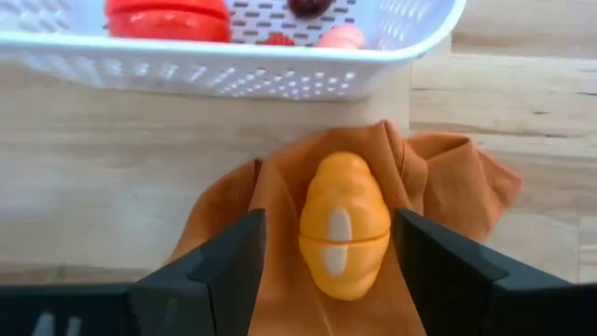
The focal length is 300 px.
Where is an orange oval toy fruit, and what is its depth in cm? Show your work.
Position in the image: (345, 216)
Opposite edges: (327, 293), (363, 160)
Size in pixels = sqrt((363 - 327)**2 + (293 - 160)**2) = 138 px
Real size ~ 6.5 cm
Depth = focal length * real size / size in pixels = 300 * 6.5 / 138 = 14.1 cm
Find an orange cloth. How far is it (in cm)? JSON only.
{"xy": [440, 178], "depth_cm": 15.5}
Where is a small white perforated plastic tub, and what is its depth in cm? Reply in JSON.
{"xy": [54, 38], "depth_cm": 9.0}
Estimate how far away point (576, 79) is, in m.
0.172
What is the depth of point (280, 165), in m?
0.151
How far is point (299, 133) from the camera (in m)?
0.174
